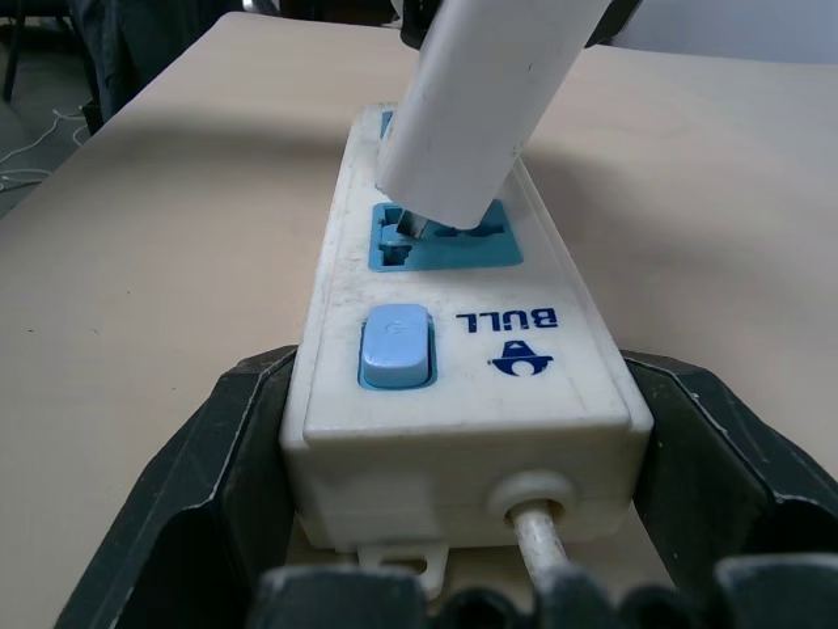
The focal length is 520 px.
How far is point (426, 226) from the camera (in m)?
0.117
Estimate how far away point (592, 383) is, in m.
0.078
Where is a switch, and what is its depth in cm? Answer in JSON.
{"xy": [396, 346], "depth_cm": 8.1}
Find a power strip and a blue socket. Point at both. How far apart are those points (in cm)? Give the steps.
Power strip: pixel (458, 355), depth ≈ 8.4 cm
Blue socket: pixel (445, 241), depth ≈ 11.2 cm
Gap across the image ≈ 2.2 cm
Depth gap = 11.2 − 8.4 = 2.8 cm
Distance = √(gap across the image² + depth gap²) = √(2.2² + 2.8²) = 3.6 cm
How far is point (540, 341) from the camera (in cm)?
8.6
